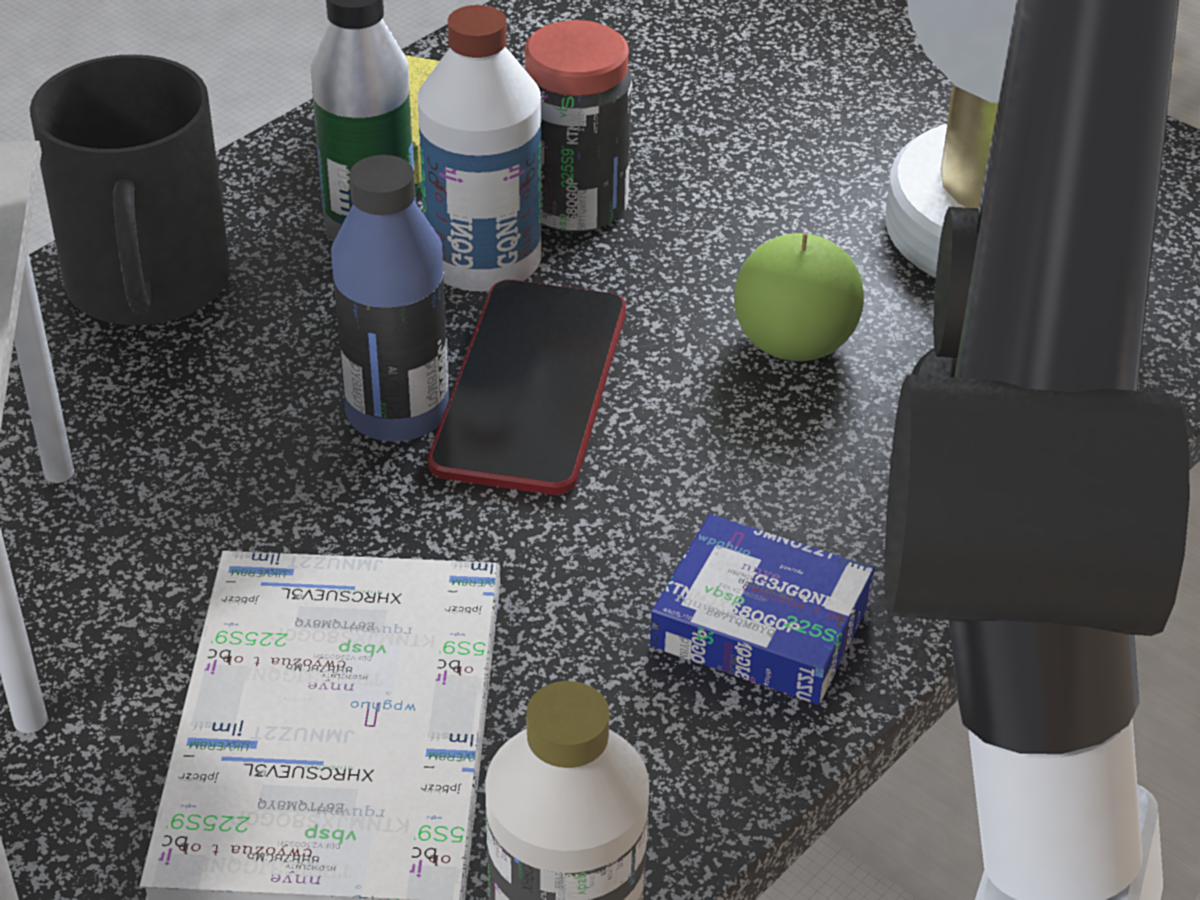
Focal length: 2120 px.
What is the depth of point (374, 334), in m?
1.02
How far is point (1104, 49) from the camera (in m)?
0.69
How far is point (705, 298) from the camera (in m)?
1.16
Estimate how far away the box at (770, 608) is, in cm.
95.9
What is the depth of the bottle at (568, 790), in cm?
78.5
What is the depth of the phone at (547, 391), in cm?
114.2
